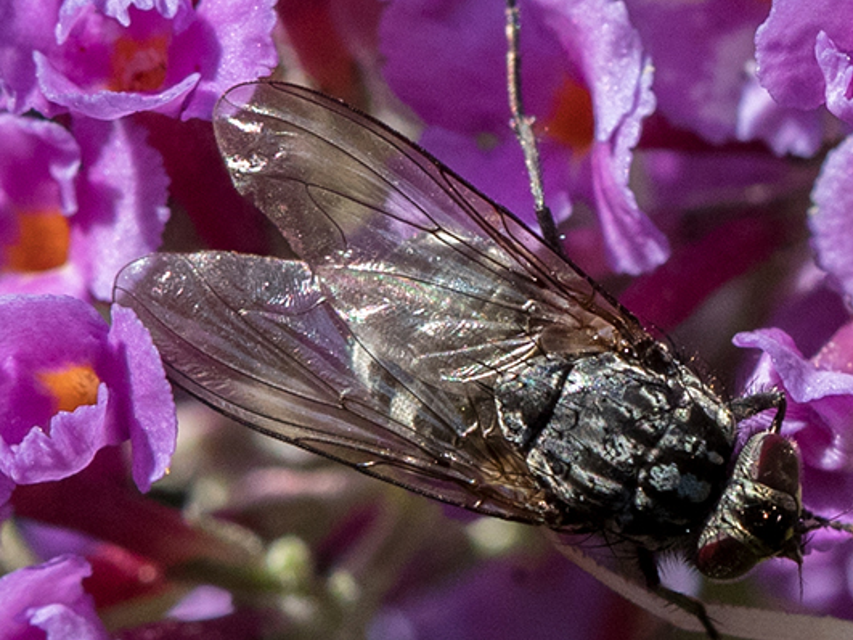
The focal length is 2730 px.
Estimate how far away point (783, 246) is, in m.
0.058
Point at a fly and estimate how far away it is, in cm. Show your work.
Position in the image: (458, 354)
Opposite edges: (159, 253), (800, 547)
Apparent size = sqrt((800 - 159)^2 + (547 - 253)^2) = 705 px
Real size ≈ 1.4 cm
Distance = focal length * real size / apparent size = 2730 * 1.4 / 705 = 5.4 cm
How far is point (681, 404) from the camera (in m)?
0.053
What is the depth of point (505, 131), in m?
0.055
